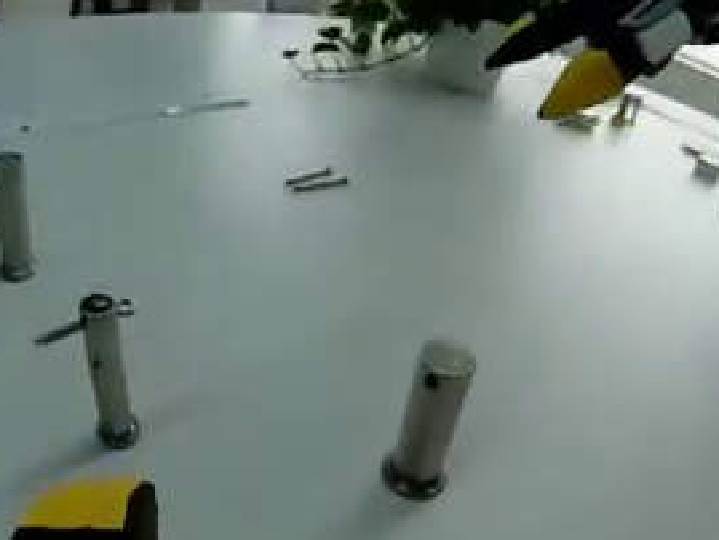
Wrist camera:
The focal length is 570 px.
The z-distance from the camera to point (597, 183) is 23.9 inches.
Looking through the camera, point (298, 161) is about 18.8 inches away.
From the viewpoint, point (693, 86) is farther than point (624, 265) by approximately 59.8 inches.
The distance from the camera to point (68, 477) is 7.2 inches.
